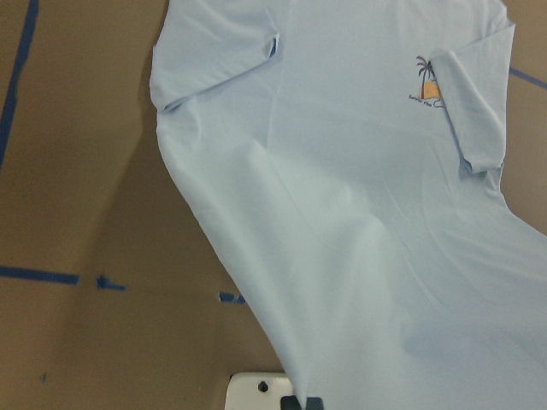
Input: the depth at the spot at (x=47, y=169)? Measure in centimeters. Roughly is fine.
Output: 38 centimeters
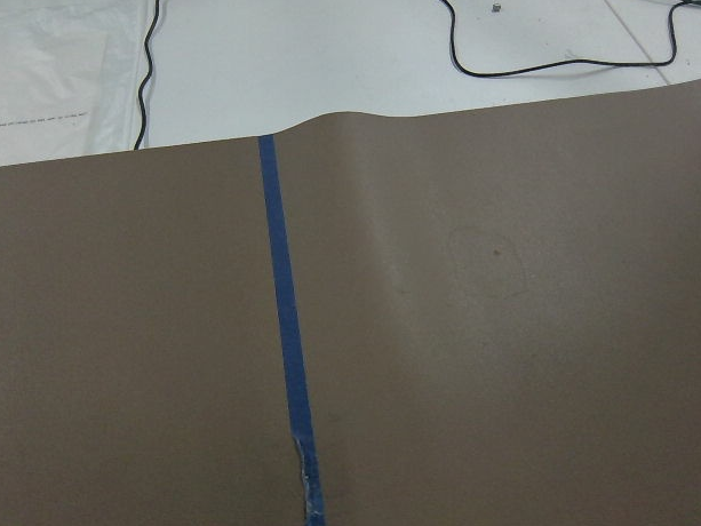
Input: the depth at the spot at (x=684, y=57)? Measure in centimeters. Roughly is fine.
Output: 56 centimeters
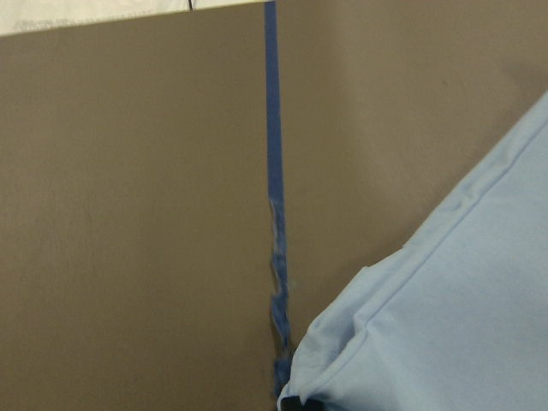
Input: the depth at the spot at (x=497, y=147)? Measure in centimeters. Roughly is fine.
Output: 25 centimeters
